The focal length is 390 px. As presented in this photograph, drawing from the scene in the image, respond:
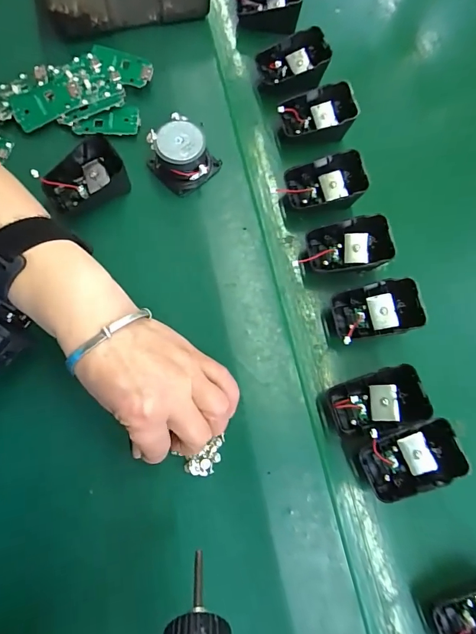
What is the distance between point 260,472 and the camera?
295 mm

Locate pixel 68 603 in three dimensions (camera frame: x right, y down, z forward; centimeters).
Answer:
(-11.7, 19.8, 27.1)

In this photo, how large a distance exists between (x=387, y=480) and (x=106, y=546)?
0.213 m

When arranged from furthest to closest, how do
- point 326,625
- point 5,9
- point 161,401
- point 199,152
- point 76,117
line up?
1. point 5,9
2. point 76,117
3. point 199,152
4. point 326,625
5. point 161,401

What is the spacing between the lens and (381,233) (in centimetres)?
33.2

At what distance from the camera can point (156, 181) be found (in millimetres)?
359

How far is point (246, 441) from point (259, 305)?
4.36 inches

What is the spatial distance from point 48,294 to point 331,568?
27.1cm

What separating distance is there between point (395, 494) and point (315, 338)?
131 millimetres

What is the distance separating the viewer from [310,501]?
0.969ft

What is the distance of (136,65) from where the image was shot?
0.377 metres

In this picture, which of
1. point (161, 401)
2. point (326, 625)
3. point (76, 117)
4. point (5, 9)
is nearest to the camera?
point (161, 401)

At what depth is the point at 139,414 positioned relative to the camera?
234 millimetres

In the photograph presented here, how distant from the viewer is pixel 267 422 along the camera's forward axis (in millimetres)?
307

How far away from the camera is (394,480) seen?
295 mm

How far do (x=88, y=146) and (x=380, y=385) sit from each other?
311mm

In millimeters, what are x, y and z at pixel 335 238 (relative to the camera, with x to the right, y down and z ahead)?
(88, -70, 353)

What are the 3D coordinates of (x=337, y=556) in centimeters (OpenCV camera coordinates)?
(7.2, 17.4, 28.5)

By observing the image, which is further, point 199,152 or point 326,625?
point 199,152

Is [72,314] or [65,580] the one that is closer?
[72,314]

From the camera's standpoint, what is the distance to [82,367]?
0.246m

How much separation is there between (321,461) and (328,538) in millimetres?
53

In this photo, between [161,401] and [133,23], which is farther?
[133,23]
